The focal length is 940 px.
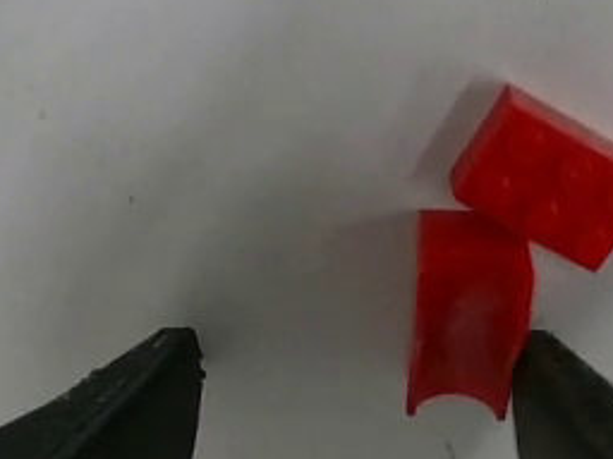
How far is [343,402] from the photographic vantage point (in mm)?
156

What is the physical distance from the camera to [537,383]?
0.123 metres

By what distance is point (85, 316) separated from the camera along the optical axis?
153 millimetres

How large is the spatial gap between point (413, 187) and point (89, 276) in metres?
0.053

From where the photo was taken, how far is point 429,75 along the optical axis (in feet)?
0.425

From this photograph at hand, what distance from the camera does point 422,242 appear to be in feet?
0.444

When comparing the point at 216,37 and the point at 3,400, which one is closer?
the point at 216,37

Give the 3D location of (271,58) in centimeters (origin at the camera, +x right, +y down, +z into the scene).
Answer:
(-0.5, -2.4, 13.1)

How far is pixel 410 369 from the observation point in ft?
0.471

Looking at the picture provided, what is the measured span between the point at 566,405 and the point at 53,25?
85mm

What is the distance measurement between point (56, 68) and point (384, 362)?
6.7cm

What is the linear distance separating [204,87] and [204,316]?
0.038 metres

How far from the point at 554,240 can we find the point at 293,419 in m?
0.057

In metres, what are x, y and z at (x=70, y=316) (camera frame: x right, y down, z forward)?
(-0.038, 0.014, 0.154)

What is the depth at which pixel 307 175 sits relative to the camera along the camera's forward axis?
0.454 feet

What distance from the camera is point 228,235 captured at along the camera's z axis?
144 millimetres

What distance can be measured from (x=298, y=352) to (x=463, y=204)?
1.46 inches

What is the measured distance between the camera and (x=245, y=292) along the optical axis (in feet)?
0.487

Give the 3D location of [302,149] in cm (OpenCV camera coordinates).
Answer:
(0.0, -1.2, 13.6)

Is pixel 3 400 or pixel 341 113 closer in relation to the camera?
pixel 341 113
